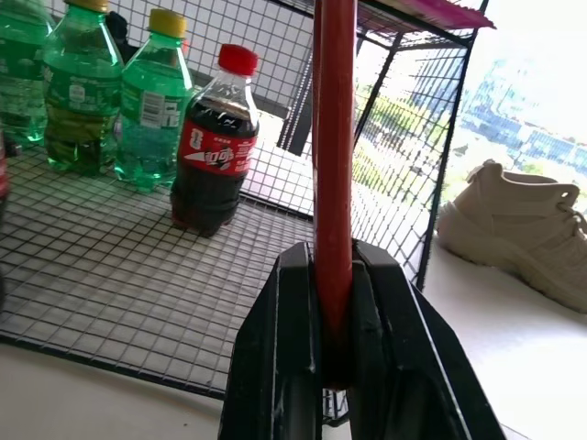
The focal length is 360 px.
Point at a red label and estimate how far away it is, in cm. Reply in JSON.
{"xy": [204, 150], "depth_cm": 27.5}
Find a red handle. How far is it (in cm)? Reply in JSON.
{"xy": [335, 16], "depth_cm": 6.9}
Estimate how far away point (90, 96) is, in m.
0.294
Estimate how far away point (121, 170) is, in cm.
33.8
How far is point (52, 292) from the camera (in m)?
0.214
